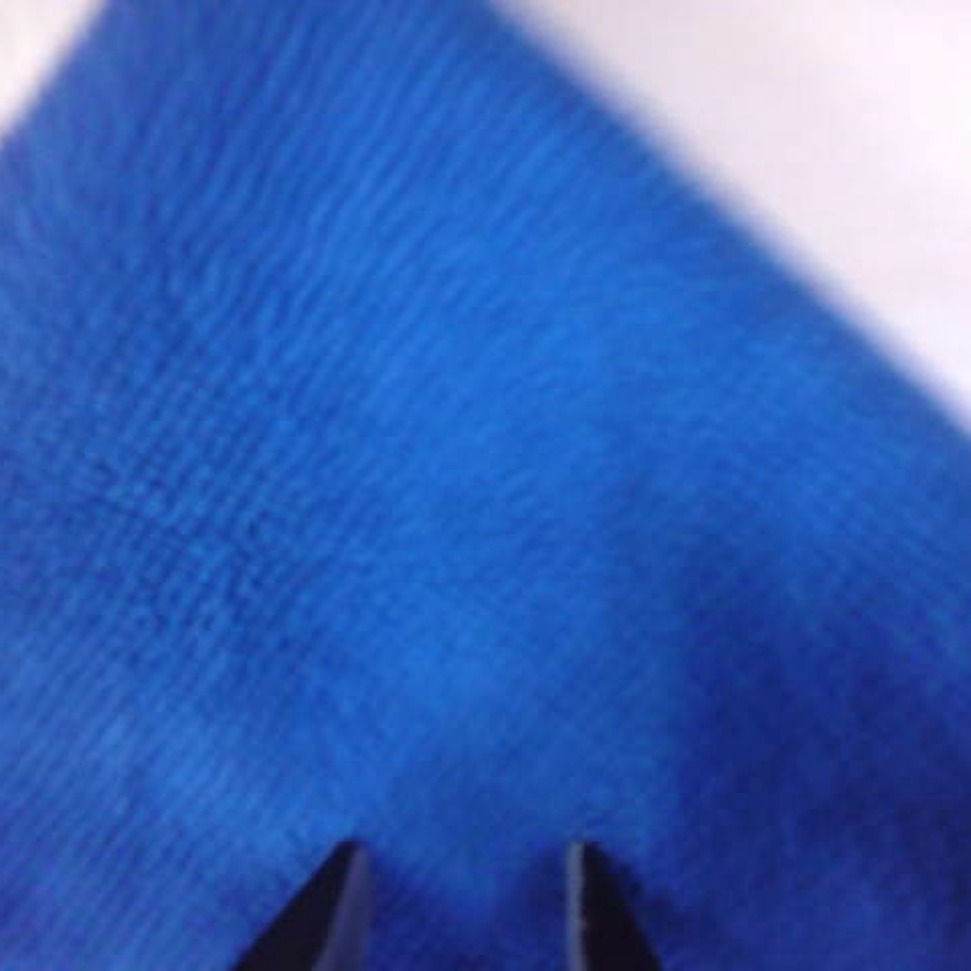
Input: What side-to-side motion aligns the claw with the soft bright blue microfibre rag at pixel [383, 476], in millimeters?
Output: 12 mm to the left, more or less.
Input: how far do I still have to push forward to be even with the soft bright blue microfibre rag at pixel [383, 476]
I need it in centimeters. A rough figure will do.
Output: Approx. 3 cm.
